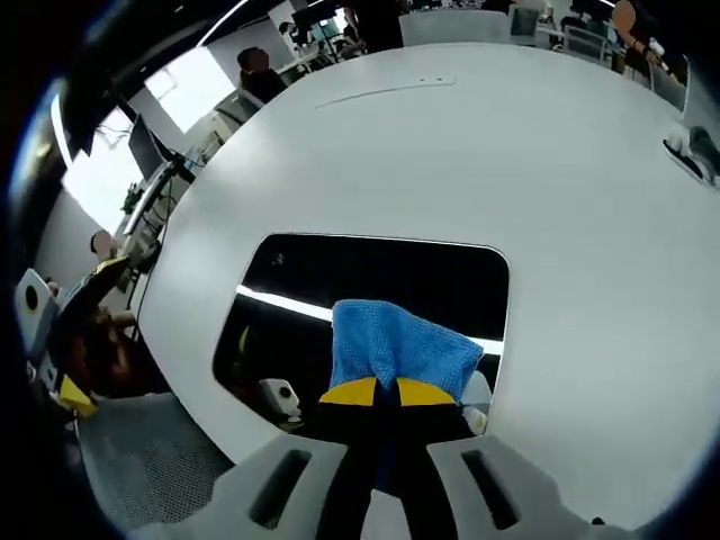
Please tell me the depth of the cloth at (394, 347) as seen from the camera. 118 millimetres
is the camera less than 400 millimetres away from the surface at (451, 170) yes
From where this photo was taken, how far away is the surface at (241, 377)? 163 millimetres
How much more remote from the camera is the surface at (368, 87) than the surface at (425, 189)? 201 millimetres
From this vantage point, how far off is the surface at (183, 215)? 430 millimetres
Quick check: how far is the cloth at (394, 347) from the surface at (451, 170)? 167 millimetres
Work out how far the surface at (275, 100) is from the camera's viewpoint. 702 millimetres
